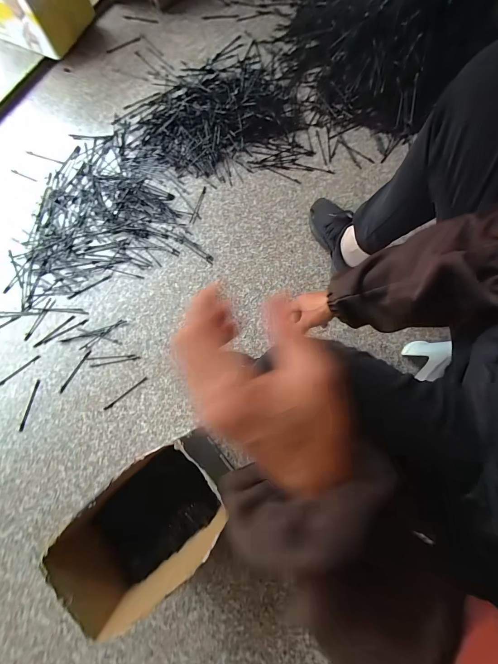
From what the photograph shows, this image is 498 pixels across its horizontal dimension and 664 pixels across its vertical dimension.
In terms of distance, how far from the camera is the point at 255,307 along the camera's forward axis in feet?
2.33

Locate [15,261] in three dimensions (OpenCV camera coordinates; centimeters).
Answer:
(-59.0, -17.9, 72.6)

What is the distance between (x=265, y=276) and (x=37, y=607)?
2.713 feet

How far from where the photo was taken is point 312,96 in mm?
826

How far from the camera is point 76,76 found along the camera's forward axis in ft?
2.76

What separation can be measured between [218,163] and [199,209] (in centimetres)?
14.8

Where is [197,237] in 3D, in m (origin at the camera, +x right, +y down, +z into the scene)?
(-0.134, -0.244, 0.746)

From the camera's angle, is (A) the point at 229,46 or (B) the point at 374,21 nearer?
(B) the point at 374,21

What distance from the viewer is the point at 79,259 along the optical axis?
0.73 meters

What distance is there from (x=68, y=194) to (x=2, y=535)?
802 millimetres

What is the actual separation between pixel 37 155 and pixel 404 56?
1011 mm

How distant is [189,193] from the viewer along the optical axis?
77.4 cm

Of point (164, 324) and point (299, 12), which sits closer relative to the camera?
point (164, 324)

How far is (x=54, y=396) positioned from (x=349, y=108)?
1.07 metres

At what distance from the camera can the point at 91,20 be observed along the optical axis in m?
0.87

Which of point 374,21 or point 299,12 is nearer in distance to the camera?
point 374,21

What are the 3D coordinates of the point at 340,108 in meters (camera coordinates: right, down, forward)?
(0.259, -0.631, 0.813)

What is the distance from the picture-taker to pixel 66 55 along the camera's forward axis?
0.86 m

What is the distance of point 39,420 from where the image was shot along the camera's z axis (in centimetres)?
64.1

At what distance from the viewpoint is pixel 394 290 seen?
1.248ft

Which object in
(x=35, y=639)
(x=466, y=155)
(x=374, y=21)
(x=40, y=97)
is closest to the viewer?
(x=466, y=155)

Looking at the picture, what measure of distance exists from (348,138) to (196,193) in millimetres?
448

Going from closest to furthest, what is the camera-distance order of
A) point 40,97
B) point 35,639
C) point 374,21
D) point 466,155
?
point 466,155 → point 35,639 → point 374,21 → point 40,97
